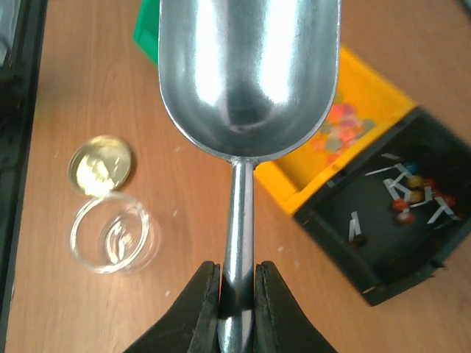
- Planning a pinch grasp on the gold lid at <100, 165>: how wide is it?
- About 8.8 centimetres
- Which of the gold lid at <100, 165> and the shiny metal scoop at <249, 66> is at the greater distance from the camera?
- The gold lid
